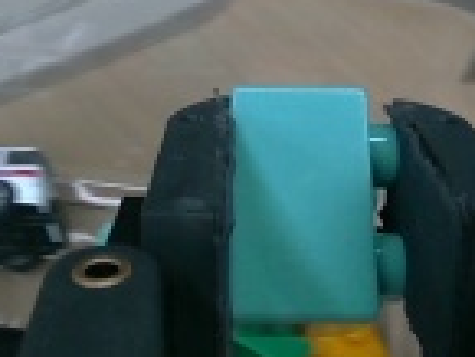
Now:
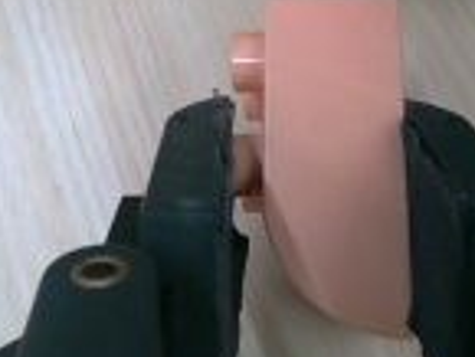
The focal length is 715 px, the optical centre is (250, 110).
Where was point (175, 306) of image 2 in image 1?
on the gripper
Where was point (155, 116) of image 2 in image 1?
out of view
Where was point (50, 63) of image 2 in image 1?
out of view
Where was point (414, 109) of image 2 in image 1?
on the gripper
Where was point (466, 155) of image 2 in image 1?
on the gripper
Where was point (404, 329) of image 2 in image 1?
on the gripper
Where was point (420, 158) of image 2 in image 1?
on the gripper
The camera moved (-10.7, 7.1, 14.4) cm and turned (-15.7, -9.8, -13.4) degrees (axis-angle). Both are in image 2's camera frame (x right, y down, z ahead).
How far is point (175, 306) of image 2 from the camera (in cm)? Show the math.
Same point in image 1: it moves with the camera, so can't triangulate
Depth ≈ 7.5 cm
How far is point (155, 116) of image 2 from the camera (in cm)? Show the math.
Same point in image 1: out of view, so can't triangulate
Depth ≈ 13.8 cm
